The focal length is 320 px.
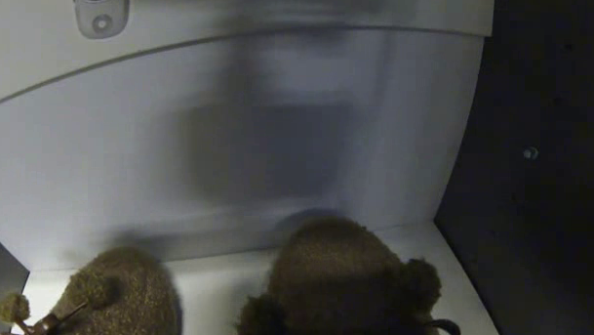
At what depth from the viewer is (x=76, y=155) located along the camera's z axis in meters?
0.14

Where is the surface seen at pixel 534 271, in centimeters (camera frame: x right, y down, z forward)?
(11.7, 5.3, 11.7)

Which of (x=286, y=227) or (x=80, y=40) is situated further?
(x=286, y=227)

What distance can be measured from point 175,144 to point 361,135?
0.09 m

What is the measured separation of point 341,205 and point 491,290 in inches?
4.45

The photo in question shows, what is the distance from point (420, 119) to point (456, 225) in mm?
87

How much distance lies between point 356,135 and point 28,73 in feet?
0.56

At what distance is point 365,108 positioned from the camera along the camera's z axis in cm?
15.4

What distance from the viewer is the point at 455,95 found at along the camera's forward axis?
0.15 metres

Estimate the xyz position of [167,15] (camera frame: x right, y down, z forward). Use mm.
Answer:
(-51, -73, 108)

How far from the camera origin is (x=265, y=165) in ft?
0.55

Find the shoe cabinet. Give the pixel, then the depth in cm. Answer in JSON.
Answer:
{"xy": [236, 163], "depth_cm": 16.4}

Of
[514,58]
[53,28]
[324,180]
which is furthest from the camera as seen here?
[324,180]

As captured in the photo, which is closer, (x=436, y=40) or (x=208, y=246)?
(x=436, y=40)

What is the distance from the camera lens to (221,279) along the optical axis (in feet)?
0.65

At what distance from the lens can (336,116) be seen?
6.11 inches

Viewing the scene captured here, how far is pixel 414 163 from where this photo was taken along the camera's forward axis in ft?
0.60

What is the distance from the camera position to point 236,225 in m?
0.19
